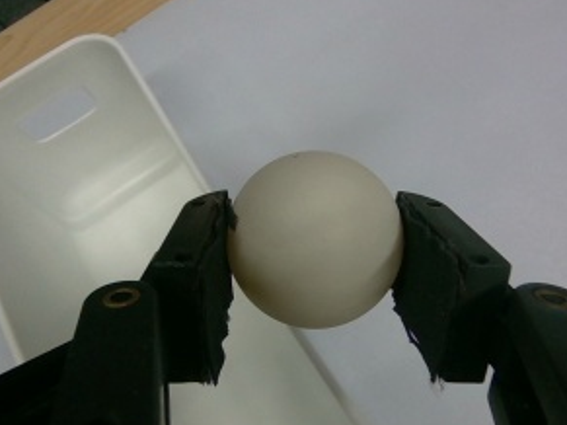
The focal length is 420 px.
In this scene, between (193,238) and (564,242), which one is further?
(564,242)

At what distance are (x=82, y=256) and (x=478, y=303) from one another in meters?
0.245

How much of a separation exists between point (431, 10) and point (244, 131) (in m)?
0.152

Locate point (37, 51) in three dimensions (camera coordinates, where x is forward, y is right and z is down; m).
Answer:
(0.349, -0.207, -0.135)

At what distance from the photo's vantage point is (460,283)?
7.4 centimetres

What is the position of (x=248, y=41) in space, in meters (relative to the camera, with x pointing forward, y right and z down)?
(0.298, -0.025, -0.121)

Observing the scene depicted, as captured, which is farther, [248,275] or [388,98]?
[388,98]

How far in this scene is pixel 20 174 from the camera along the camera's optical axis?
230 millimetres

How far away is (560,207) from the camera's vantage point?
0.783 ft

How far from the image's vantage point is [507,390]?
0.227ft

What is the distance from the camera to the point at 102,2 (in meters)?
0.355

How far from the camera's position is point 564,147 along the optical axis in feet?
0.817

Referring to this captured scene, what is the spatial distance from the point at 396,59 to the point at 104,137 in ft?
0.630

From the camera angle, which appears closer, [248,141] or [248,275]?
[248,275]

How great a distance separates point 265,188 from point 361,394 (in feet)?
0.549

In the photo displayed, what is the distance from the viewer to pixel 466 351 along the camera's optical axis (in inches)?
3.07

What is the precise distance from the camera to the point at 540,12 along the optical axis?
279 millimetres

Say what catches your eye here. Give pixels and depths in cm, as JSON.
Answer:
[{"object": "white bin", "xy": [55, 223], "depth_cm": 25.7}, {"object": "smooth cream ball", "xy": [316, 238], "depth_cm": 8.7}]
